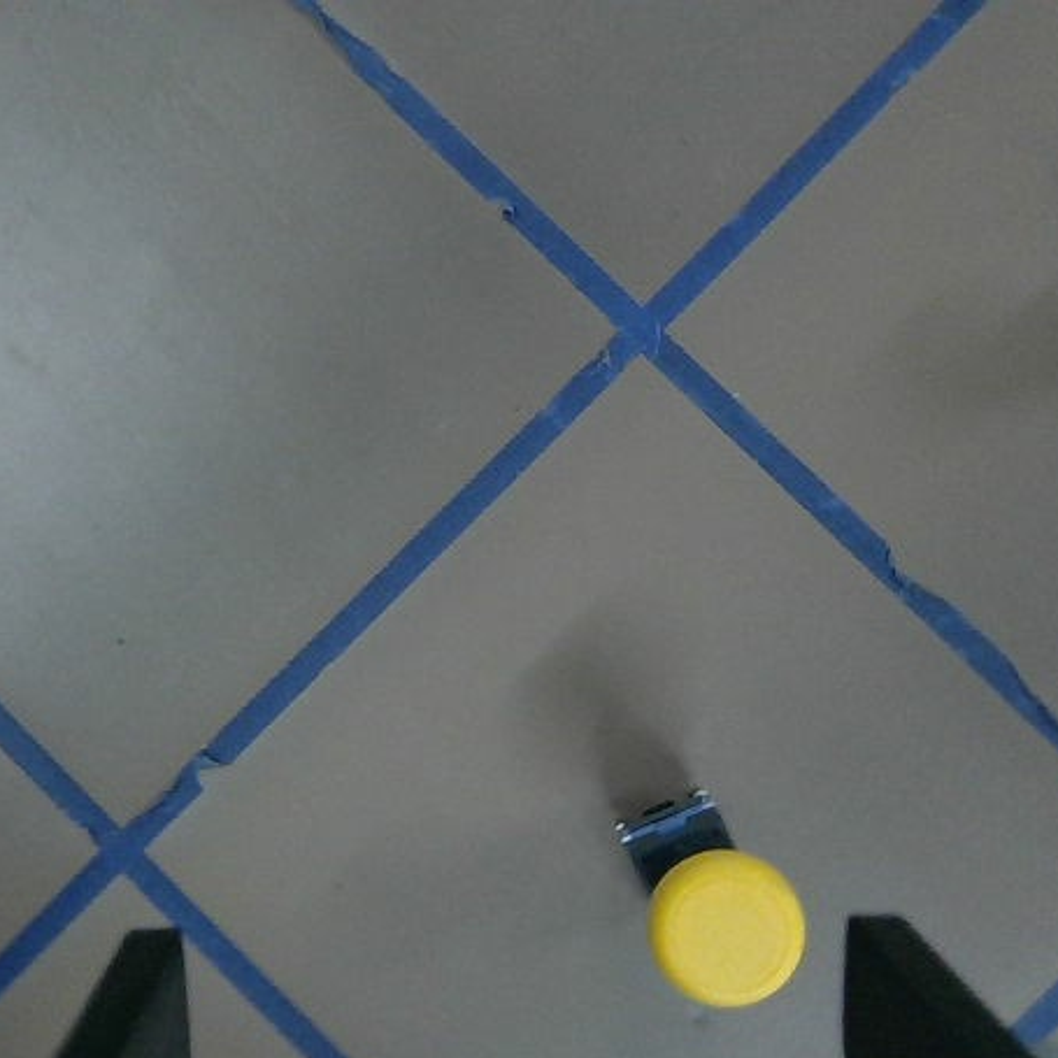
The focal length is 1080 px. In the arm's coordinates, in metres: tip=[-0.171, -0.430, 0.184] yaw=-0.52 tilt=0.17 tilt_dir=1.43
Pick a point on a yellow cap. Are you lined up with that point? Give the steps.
Yellow cap: pixel (726, 928)
Where the gripper would land: (507, 779)
Offset right in the image ≈ 0.053 m
Offset up in the image ≈ -0.027 m
Image right, in the arm's axes = (cos(yaw), sin(yaw)) = (cos(-0.52), sin(-0.52)) = (0.868, -0.497)
Image up, in the arm's axes = (-sin(yaw), cos(yaw)) = (0.497, 0.868)
Move = offset right × image right + offset up × image up = 0.053 × (0.868, -0.497) + (-0.027) × (0.497, 0.868) = (0.033, -0.050) m
Target = tip + move = (-0.171, -0.430) + (0.033, -0.050) = (-0.138, -0.480) m
Distance to move = √(0.033² + (-0.050)²) = 0.060 m
Lined up (within 0.02 m)? 0.060 ≥ 0.02, so no
